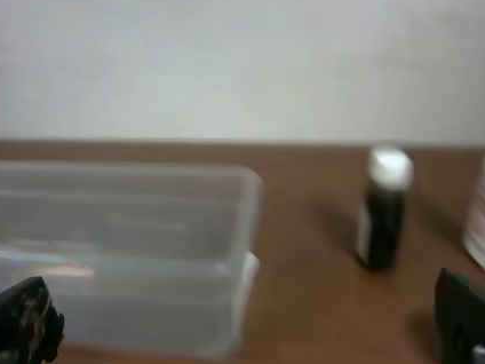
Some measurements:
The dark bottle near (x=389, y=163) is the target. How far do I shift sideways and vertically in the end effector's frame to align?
Right 133 mm, down 58 mm
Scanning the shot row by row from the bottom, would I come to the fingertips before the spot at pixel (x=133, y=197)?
Yes
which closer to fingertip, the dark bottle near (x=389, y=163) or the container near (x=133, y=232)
The dark bottle
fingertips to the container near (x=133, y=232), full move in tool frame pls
Left 99 mm, down 155 mm, forward 245 mm
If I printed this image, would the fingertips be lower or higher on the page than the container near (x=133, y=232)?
Lower
